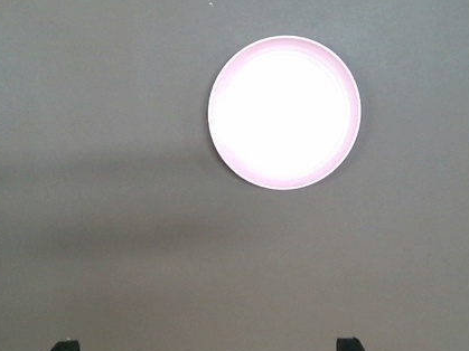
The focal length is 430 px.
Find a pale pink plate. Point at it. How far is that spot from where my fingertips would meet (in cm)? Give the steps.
Where the fingertips would meet: pixel (209, 346), depth: about 16.4 cm
Pale pink plate: pixel (283, 108), depth: about 56.8 cm
Ahead = object depth - fingertip depth = 56.8 - 16.4 = 40.4 cm
Right of the fingertips: about 7.1 cm
Down from the fingertips: about -16.4 cm
Distance = sqrt(ahead^2 + right^2 + down^2) = sqrt(40.4^2 + 7.1^2 + (-16.4)^2) = 44.2 cm
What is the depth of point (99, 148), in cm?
59.3
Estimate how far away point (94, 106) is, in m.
0.582
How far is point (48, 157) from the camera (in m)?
0.597
